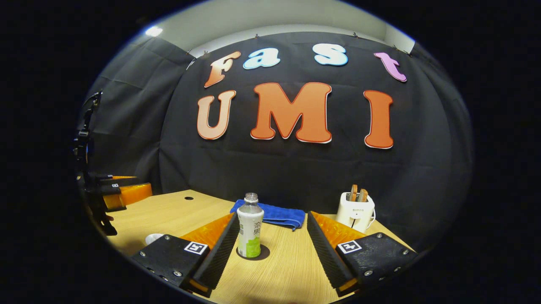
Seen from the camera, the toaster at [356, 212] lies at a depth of 32 cm.
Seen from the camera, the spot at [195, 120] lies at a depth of 72 cm.
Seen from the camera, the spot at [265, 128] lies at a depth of 58 cm.
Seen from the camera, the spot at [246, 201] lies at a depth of 25 cm.
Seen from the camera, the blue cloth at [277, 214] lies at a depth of 50 cm.
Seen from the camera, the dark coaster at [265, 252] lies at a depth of 29 cm.
